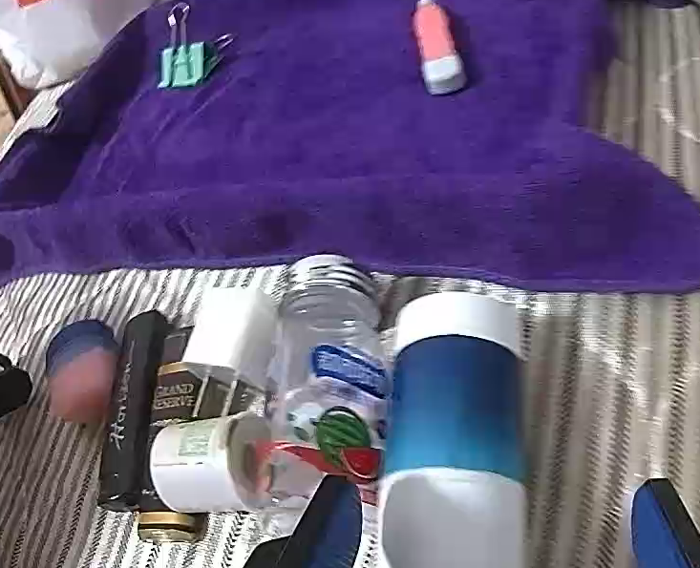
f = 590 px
How far off is the blue-and-white bottle at x=455, y=445 from whoever took this picture in cm?

12.8 cm.

What is the depth separation between point x=111, y=515 and point x=123, y=182, the farther of the two in cm?

11.8 cm.

Would you say point x=662, y=199 or point x=98, y=203 is farther from the camera?

Point x=98, y=203.

Depth estimate for point x=482, y=463, please. Report lengths in cm.

12.3 cm.

depth from camera for point x=545, y=266
Report lengths in cm.

17.0 cm.

If I'm looking through this camera, how far away is point x=491, y=154 in cm?

21.8 cm.

